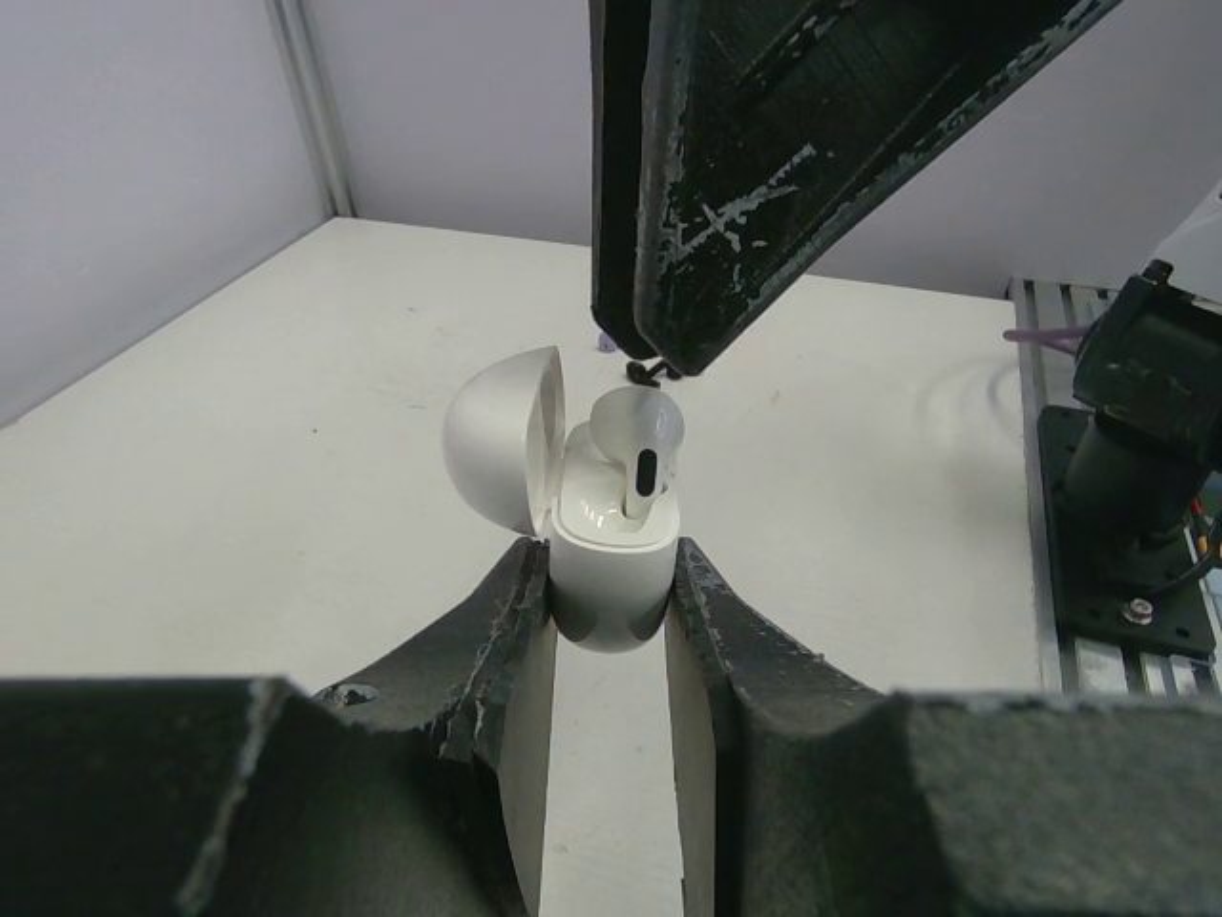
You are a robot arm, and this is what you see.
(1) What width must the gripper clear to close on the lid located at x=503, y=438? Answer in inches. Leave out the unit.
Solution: 0.8
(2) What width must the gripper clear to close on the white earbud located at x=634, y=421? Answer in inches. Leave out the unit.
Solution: 0.5
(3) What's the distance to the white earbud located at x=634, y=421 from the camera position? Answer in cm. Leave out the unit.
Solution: 12.5
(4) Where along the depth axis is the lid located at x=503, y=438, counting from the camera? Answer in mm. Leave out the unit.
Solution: 112
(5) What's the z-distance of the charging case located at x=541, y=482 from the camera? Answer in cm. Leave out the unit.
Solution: 11.8
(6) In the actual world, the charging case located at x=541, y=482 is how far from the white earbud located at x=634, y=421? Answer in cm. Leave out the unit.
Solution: 1.9
